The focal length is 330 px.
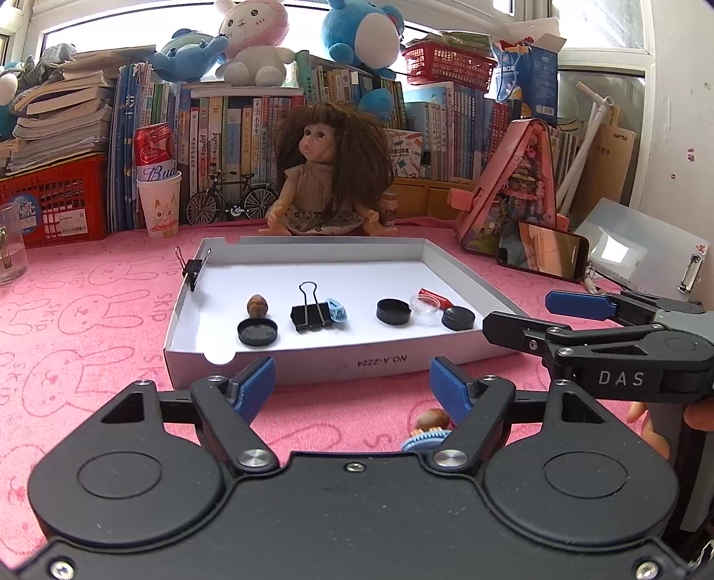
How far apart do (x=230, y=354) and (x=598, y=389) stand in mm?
199

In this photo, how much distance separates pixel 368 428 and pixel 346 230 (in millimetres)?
385

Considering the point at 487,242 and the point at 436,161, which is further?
the point at 436,161

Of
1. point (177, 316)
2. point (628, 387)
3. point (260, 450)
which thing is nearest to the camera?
point (260, 450)

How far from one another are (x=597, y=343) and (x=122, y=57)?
2.323 ft

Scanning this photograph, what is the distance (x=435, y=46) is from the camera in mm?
583

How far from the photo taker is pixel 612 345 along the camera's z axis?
0.109m

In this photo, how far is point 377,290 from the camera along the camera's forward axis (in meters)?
0.370

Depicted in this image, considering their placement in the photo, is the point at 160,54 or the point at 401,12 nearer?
the point at 160,54

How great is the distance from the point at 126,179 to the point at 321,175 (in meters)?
0.340

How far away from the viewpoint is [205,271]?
360mm

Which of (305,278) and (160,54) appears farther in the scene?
(160,54)

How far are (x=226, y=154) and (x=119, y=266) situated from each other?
0.293 metres

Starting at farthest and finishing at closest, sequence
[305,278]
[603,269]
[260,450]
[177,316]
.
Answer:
[603,269], [305,278], [177,316], [260,450]

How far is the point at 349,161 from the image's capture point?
1.586 ft

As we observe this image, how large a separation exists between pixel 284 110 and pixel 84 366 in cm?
52.0

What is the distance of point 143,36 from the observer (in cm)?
48.6

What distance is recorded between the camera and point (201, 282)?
0.333 m

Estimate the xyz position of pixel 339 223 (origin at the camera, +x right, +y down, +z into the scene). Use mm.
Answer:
(-26, -94, 538)

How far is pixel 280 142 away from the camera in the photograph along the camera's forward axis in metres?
0.519

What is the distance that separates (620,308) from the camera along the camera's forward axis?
0.178 meters

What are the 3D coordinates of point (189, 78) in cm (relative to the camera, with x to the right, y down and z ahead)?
(-30.4, -37.4, 47.5)

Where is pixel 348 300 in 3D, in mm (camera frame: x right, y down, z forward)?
(-7, 19, 345)
